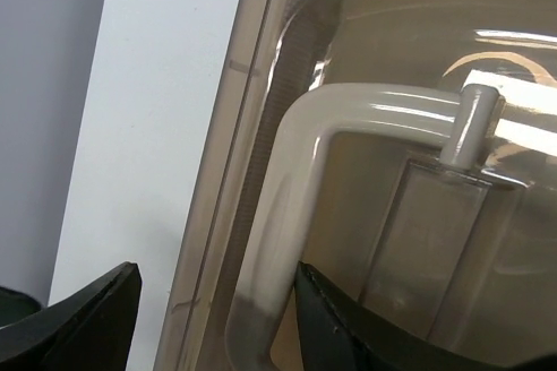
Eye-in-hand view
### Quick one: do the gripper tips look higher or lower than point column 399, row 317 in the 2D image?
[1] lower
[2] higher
2

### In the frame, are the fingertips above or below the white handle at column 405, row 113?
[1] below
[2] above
1

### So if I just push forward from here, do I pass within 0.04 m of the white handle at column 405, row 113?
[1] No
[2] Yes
1

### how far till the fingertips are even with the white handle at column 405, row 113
1.8 cm

